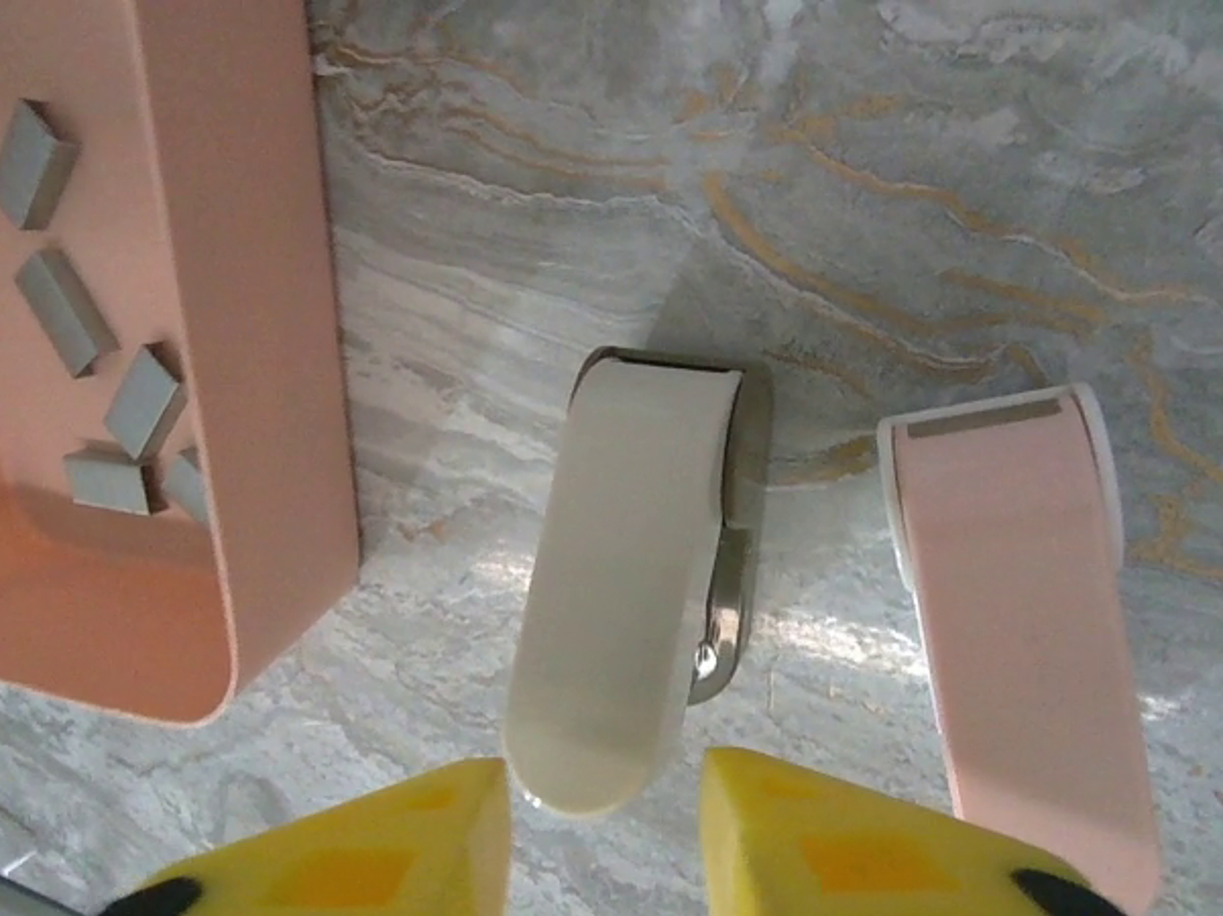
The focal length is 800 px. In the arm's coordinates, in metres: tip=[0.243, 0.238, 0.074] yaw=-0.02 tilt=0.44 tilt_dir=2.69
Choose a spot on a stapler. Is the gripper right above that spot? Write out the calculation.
Stapler: pixel (625, 570)
Where the gripper would land: (631, 753)
Gap right in the picture ≈ -0.004 m
Gap up in the picture ≈ 0.021 m
Picture right, in the arm's axes = (cos(yaw), sin(yaw)) = (cos(-0.02), sin(-0.02)) = (1.000, -0.020)
Picture up, in the arm's axes = (-sin(yaw), cos(yaw)) = (0.020, 1.000)
Move = gap right * picture right + gap up * picture up = -0.004 * (1.000, -0.020) + 0.021 * (0.020, 1.000) = (-0.004, 0.021) m
New position = tip + move = (0.243, 0.238) + (-0.004, 0.021) = (0.239, 0.259) m
Length of the move = sqrt((-0.004)^2 + 0.021^2) = 0.021 m
Lined up (within 0.02 m)? 0.021 >= 0.02, so no
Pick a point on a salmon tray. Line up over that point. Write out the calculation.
Salmon tray: pixel (269, 306)
Where the gripper would land: (631, 753)
Gap right in the picture ≈ -0.075 m
Gap up in the picture ≈ 0.055 m
Picture right, in the arm's axes = (cos(yaw), sin(yaw)) = (cos(-0.02), sin(-0.02)) = (1.000, -0.020)
Picture up, in the arm's axes = (-sin(yaw), cos(yaw)) = (0.020, 1.000)
Move = gap right * picture right + gap up * picture up = -0.075 * (1.000, -0.020) + 0.055 * (0.020, 1.000) = (-0.074, 0.057) m
New position = tip + move = (0.243, 0.238) + (-0.074, 0.057) = (0.169, 0.295) m
Length of the move = sqrt((-0.074)^2 + 0.057^2) = 0.093 m
Already lined up (within 0.02 m)? 0.093 >= 0.02, so no
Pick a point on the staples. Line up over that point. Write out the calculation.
Staples: pixel (62, 310)
Where the gripper would land: (631, 753)
Gap right in the picture ≈ -0.152 m
Gap up in the picture ≈ 0.054 m
Picture right, in the arm's axes = (cos(yaw), sin(yaw)) = (cos(-0.02), sin(-0.02)) = (1.000, -0.020)
Picture up, in the arm's axes = (-sin(yaw), cos(yaw)) = (0.020, 1.000)
Move = gap right * picture right + gap up * picture up = -0.152 * (1.000, -0.020) + 0.054 * (0.020, 1.000) = (-0.151, 0.057) m
New position = tip + move = (0.243, 0.238) + (-0.151, 0.057) = (0.092, 0.295) m
Length of the move = sqrt((-0.151)^2 + 0.057^2) = 0.161 m
Already lined up (within 0.02 m)? 0.161 >= 0.02, so no
